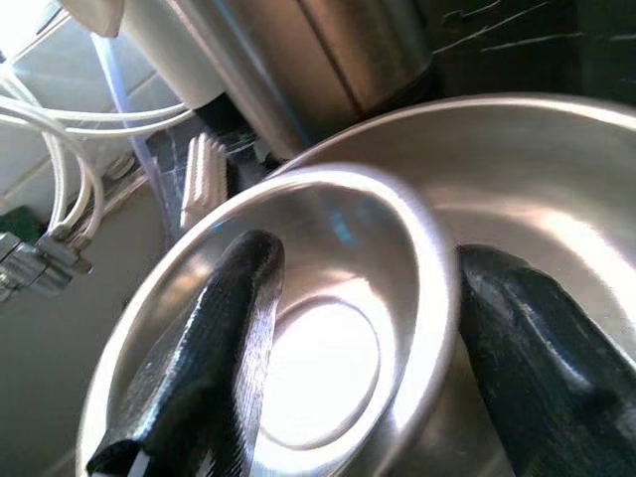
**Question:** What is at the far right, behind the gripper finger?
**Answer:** A large metal bowl

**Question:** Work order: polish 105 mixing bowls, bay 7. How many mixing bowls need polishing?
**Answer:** 105 mixing bowls

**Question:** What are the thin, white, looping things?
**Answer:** They are white cables or cords.

**Question:** What depth would a depth sensor at the camera report for the small steel bowl located at <328, 359>? A rough figure will do.
**Answer:** 13 centimeters.

**Question:** How far back from the lens is pixel <379, 70>? A rough figure will do.
**Answer:** 21 centimeters.

**Question:** How far is the larger steel bowl located at <556, 209> from me, looking through this camera? A rough figure will do.
**Answer:** 12 centimeters.

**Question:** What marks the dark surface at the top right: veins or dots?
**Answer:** Veins

